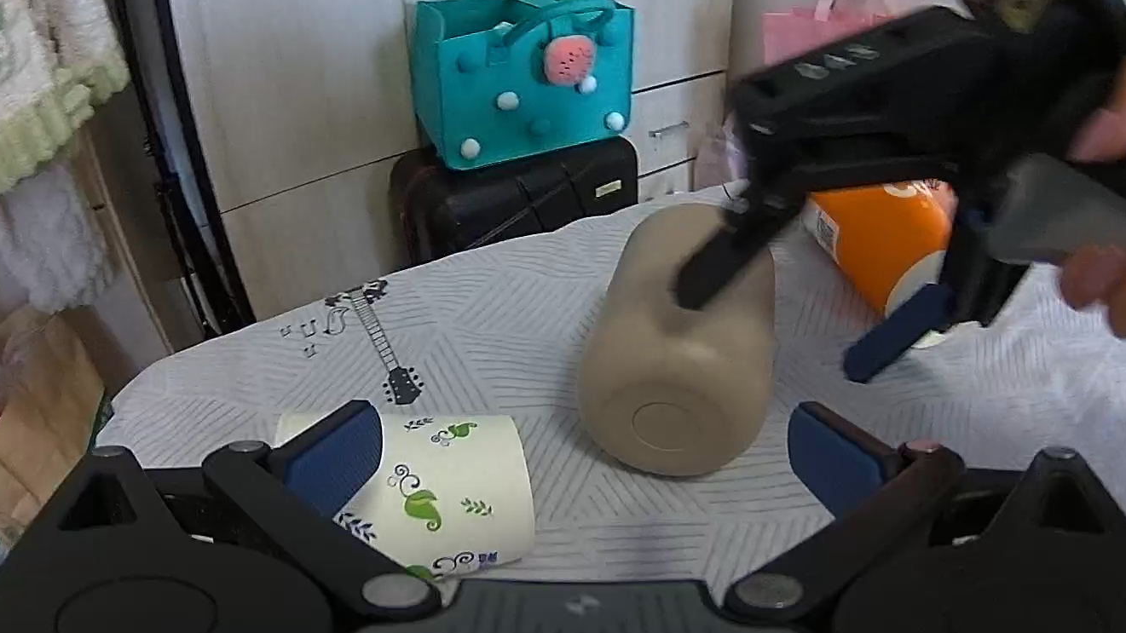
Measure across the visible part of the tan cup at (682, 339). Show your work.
Real size ≈ 6.7 cm
Edges: (597, 319), (772, 361)
Apparent size = sqrt((772 - 597)^2 + (361 - 319)^2) = 180 px
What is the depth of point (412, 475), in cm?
17.9
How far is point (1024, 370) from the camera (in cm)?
28.2
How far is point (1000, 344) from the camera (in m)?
0.301
